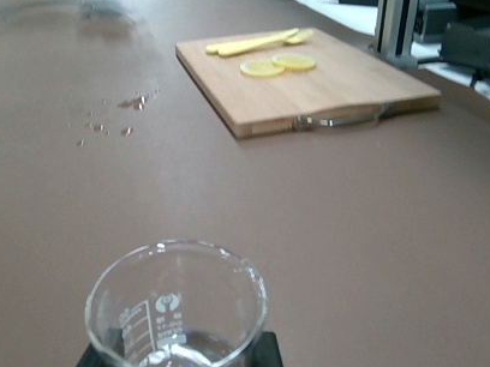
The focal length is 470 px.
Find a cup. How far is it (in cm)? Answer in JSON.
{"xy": [177, 311], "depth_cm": 16.5}
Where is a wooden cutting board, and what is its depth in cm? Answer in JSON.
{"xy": [351, 83], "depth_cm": 54.2}
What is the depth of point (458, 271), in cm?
29.3
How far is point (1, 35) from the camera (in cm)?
90.6
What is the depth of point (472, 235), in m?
0.323
